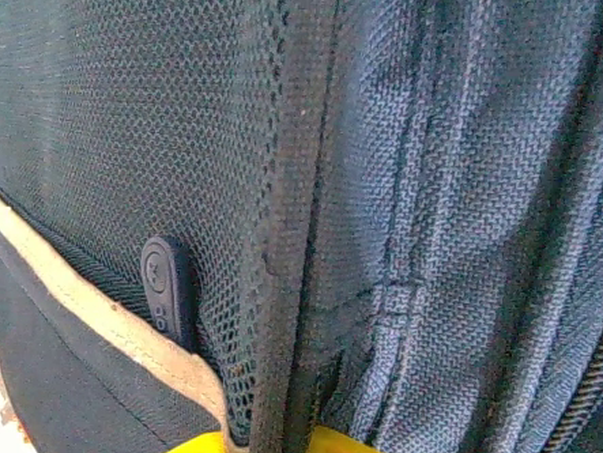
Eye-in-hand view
camera distance difference pixel (149, 191) vs pixel (369, 119) (cm):
3.3
closer to camera (pixel (456, 56) vs pixel (78, 313)):
pixel (456, 56)
pixel (255, 274) distance from viewpoint (cm):
7.9
pixel (315, 314) depth estimate (cm):
7.8
range to pixel (51, 426) (cm):
19.5
